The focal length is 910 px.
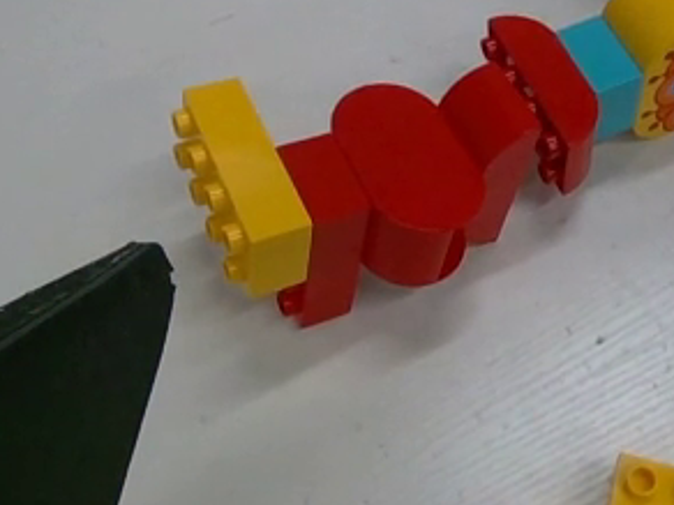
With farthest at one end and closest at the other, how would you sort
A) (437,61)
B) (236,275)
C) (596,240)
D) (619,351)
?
(437,61)
(596,240)
(619,351)
(236,275)

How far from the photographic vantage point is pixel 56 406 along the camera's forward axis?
12.0 centimetres

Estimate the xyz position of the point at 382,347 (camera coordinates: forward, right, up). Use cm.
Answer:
(31.7, 1.6, -3.2)

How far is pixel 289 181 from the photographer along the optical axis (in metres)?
0.275

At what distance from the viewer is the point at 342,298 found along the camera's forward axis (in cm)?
31.5

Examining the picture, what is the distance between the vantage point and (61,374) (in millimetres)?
121

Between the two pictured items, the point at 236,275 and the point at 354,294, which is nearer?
the point at 236,275

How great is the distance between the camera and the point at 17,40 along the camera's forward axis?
1.348 ft

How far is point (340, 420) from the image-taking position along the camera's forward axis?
30.7cm

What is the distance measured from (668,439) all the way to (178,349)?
16.8 centimetres

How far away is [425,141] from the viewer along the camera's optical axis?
289 mm

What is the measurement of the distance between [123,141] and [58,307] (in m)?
0.265

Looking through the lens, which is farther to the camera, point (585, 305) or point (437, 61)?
point (437, 61)

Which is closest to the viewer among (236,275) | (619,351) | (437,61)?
(236,275)

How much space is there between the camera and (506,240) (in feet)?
1.078

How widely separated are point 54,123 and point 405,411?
0.192 metres

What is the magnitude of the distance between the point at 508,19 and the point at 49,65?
0.665ft

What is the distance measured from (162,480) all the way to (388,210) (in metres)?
0.115

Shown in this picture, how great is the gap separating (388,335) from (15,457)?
8.45 inches

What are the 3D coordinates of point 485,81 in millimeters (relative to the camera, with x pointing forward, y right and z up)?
(291, 49, 56)

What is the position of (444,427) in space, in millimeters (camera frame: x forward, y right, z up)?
(300, 36, -57)

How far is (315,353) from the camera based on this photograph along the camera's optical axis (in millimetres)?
319
